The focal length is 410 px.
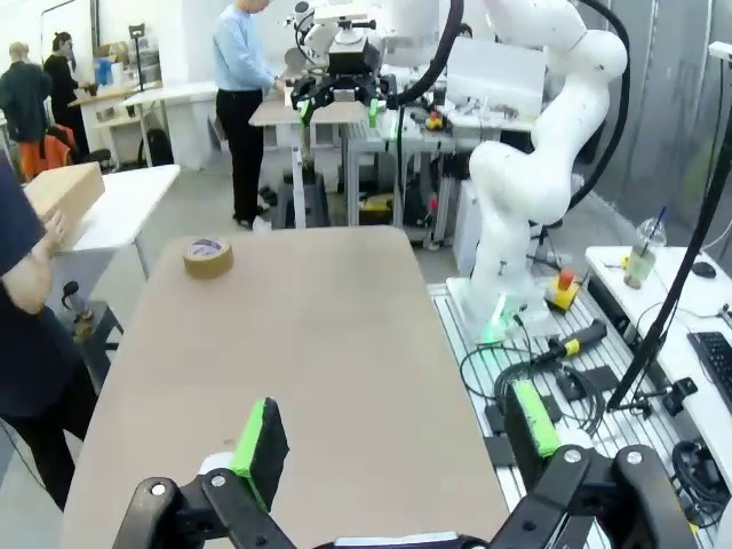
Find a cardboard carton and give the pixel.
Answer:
(64, 196)

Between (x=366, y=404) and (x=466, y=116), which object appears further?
(x=466, y=116)

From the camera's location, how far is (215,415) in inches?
22.20

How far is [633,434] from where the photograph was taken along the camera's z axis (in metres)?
0.686

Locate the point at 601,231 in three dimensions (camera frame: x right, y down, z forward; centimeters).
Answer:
(195.5, -40.0, 303.2)

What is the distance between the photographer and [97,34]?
159.13 inches

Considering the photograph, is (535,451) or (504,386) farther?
(504,386)

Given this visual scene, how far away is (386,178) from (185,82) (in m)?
2.318

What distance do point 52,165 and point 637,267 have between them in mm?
3763

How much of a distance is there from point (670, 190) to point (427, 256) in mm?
2074

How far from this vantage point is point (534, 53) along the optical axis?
72.93 inches

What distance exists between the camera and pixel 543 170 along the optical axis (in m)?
0.701

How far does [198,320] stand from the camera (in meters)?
0.735

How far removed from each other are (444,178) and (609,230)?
176.5 centimetres

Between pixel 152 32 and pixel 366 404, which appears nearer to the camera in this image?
pixel 366 404

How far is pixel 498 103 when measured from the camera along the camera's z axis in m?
2.163

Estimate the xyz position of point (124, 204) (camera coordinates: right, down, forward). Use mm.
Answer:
(-788, -248, 1184)

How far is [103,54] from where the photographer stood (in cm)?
410.3
